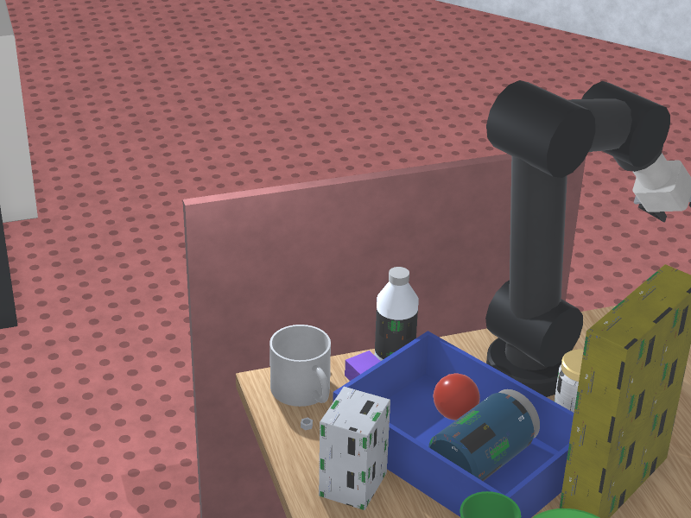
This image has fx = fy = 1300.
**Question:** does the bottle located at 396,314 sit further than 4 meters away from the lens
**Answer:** no

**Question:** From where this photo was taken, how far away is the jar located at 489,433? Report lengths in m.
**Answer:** 1.71

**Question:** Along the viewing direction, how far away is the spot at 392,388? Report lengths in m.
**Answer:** 1.89

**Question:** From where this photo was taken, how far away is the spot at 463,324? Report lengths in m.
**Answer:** 2.42

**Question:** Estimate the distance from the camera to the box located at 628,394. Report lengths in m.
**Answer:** 1.58

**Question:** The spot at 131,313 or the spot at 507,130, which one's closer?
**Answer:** spot at 507,130

